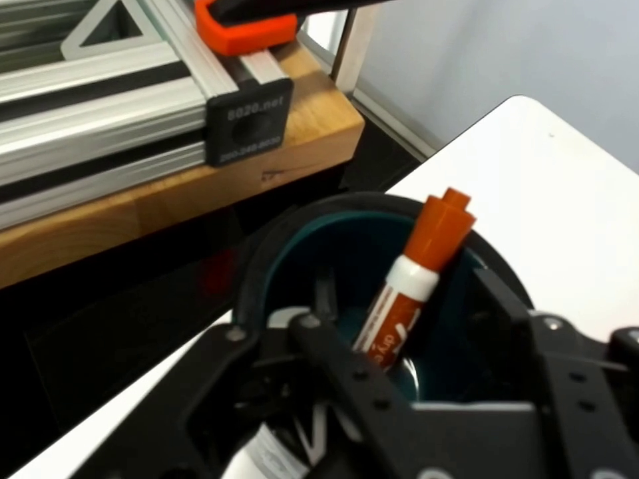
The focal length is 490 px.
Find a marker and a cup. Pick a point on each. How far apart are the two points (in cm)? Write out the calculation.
Marker: at (391, 320), depth ≈ 16.7 cm
Cup: at (254, 279), depth ≈ 15.4 cm
Difference in the image plane ≈ 4.8 cm
Depth difference = 16.7 - 15.4 = 1.3 cm
Straight-line distance = √(difference in the image plane² + depth difference²) = √(4.8² + 1.3²) = 5.0 cm
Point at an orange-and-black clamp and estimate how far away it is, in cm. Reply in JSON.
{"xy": [245, 30], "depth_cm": 19.5}
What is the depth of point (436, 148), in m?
1.39
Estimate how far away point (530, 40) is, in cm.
103.4
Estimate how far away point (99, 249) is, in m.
0.21
